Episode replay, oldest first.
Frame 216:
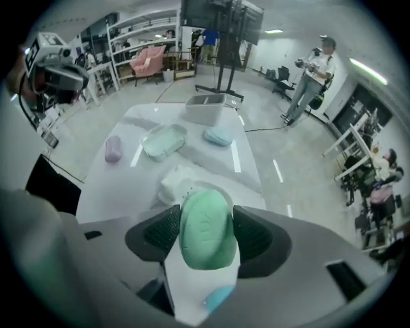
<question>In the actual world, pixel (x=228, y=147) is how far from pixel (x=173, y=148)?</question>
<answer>0.155 m</answer>
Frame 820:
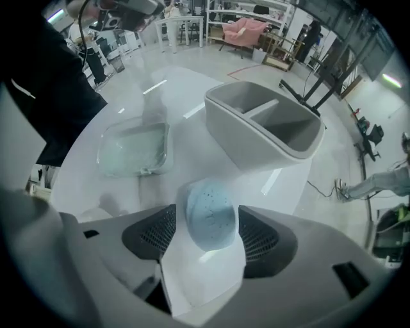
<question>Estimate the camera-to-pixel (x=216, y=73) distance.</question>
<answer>0.984 m</answer>
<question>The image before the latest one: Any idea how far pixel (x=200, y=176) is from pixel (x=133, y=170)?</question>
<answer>0.172 m</answer>
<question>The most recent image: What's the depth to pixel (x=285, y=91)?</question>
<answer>0.970 m</answer>
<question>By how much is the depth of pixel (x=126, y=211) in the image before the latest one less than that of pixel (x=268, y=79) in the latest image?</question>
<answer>0.877 m</answer>
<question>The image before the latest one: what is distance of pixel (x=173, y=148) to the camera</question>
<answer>0.242 m</answer>
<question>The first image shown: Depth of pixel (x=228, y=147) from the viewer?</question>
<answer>0.280 m</answer>
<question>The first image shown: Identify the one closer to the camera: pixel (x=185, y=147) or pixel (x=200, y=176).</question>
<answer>Pixel (x=200, y=176)</answer>
